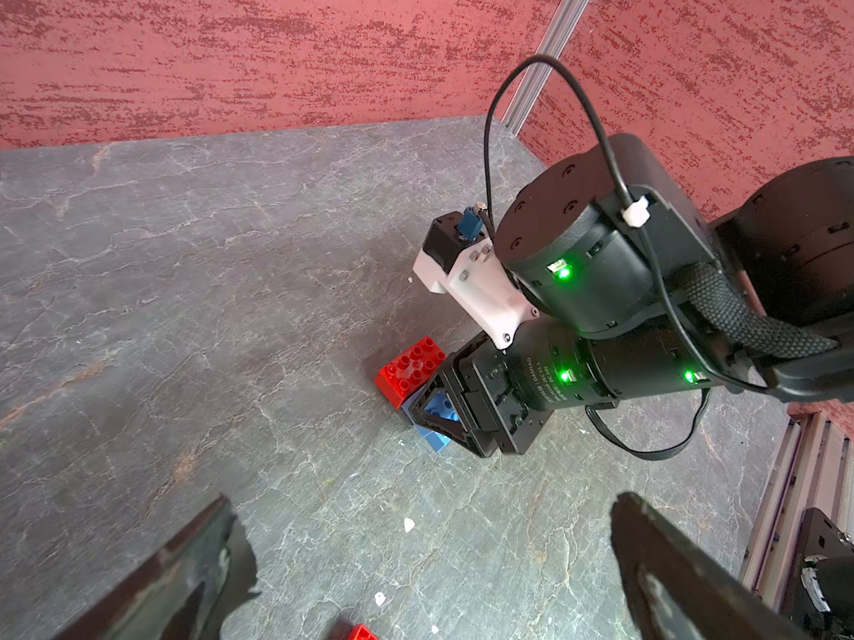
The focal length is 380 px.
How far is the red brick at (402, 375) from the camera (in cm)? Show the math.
True span ~ 6.5 cm
Edge pixels: (384, 395), (435, 343)
Span in the image = sqrt((435 - 384)**2 + (395 - 343)**2) = 73 px
Distance = focal length * true span / span in the image = 380 * 6.5 / 73 = 33.8 cm
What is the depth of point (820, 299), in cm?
14.3
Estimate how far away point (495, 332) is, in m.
0.25
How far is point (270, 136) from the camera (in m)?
0.51
